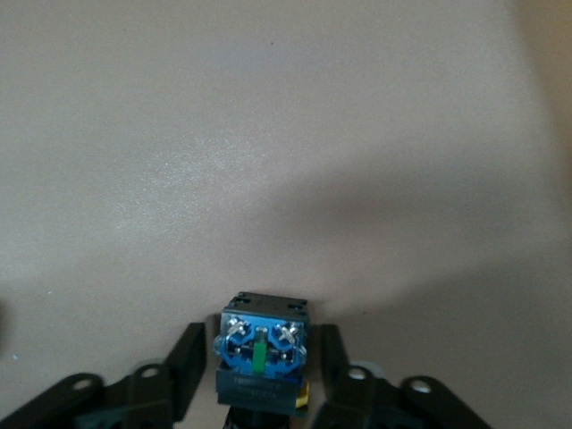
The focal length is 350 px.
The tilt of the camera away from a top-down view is 7°.
